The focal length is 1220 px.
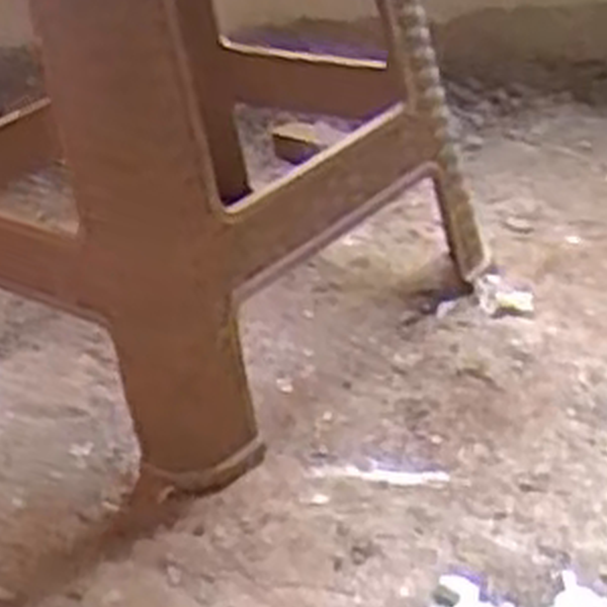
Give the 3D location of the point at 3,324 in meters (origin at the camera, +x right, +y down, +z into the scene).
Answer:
(-0.273, 0.019, 1.111)

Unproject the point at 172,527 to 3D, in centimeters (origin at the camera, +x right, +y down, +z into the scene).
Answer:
(-8.7, 14.8, 82.2)

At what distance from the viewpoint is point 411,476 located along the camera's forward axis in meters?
0.835

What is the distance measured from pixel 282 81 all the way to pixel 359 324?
243 mm

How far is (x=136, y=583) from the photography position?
2.543 feet

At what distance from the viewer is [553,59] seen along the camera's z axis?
150.4 cm

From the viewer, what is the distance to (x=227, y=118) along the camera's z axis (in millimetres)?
1178

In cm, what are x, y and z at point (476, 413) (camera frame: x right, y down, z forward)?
(12.4, 7.9, 88.5)

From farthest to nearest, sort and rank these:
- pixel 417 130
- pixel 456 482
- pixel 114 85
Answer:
pixel 417 130 > pixel 456 482 > pixel 114 85

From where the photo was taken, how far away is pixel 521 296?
975 millimetres

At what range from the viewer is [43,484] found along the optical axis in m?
0.879

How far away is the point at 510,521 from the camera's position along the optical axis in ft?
2.574

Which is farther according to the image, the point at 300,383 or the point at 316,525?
the point at 300,383

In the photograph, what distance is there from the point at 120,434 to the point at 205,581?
171 mm

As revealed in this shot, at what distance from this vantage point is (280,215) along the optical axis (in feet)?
2.768

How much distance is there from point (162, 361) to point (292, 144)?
0.526 meters

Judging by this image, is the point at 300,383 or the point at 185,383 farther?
the point at 300,383

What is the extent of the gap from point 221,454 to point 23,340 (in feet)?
1.004

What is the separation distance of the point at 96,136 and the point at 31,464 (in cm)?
27.4

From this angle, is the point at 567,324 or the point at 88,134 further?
the point at 567,324

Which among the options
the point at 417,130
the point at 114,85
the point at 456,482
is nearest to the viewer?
the point at 114,85

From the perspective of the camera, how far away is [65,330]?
106.2 centimetres

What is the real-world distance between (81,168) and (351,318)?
0.328 m
